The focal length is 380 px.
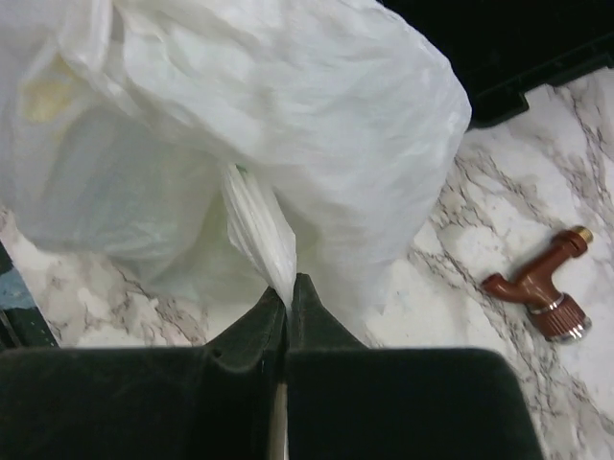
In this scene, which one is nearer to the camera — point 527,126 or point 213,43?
point 213,43

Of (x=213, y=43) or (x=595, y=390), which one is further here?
(x=595, y=390)

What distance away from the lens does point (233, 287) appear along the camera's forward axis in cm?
27.6

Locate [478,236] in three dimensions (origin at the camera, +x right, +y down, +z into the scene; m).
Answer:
(0.150, 0.004, 0.334)

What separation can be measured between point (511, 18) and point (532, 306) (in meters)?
0.247

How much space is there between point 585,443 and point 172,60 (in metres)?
0.441

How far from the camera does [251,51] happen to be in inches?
5.07

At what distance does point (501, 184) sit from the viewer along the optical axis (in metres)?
0.342

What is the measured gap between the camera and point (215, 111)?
0.418 feet

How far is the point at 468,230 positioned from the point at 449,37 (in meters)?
0.160

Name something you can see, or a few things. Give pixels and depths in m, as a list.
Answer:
- brown tap-shaped fitting [542, 287]: 0.315 m

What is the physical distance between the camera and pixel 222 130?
0.128 m

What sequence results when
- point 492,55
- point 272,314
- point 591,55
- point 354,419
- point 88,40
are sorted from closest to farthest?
point 354,419 < point 272,314 < point 88,40 < point 591,55 < point 492,55

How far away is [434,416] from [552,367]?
1.272 feet

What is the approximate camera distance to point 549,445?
1.088ft

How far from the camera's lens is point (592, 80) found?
0.367m

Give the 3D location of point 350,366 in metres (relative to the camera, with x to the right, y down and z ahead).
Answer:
(0.004, 0.012, 0.033)

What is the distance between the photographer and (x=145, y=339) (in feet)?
0.930
